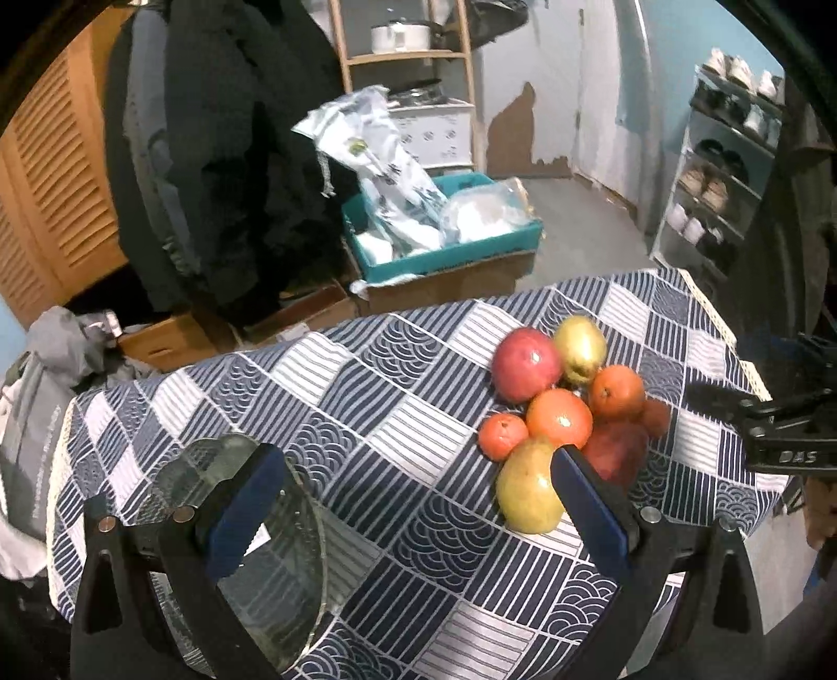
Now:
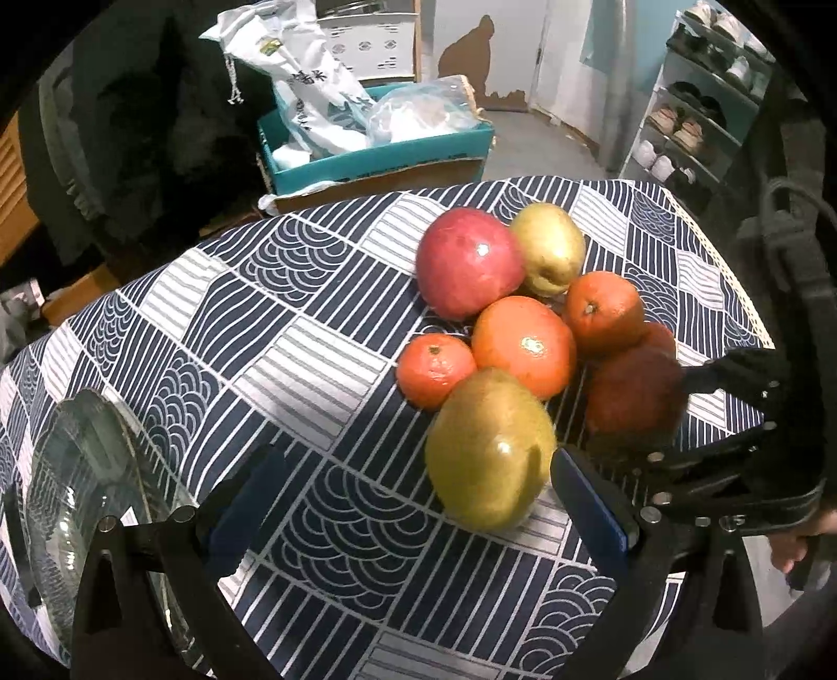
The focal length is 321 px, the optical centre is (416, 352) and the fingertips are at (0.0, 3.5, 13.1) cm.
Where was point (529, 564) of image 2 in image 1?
[557, 561]
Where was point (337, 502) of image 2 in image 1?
[437, 517]
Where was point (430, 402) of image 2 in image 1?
[499, 456]
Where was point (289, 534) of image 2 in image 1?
[404, 537]
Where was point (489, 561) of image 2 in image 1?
[531, 558]
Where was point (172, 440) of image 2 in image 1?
[313, 475]
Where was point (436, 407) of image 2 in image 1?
[502, 459]
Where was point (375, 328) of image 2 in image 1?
[462, 406]
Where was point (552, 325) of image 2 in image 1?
[577, 407]
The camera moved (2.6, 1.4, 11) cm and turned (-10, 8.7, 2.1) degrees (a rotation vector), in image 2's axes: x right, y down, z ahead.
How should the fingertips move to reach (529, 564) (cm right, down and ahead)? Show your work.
In image 1: (557, 561)
Lens distortion: too large to triangulate
Depth: about 14.4 cm
Right of the camera: about 6.4 cm
Down from the camera: about 12.0 cm
Offset = (right, down, depth) - fingertips = (6.4, 12.0, 14.4) - (0.0, 3.5, 13.1) = (6.4, 8.5, 1.3) cm
Between the fingers? no
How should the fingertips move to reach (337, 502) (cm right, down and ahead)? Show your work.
In image 1: (437, 517)
Lens distortion: too large to triangulate
Depth: about 15.8 cm
Right of the camera: about -4.3 cm
Down from the camera: about 8.2 cm
Offset = (right, down, depth) - fingertips = (-4.3, 8.2, 15.8) - (0.0, 3.5, 13.1) = (-4.3, 4.7, 2.7) cm
Between the fingers? no
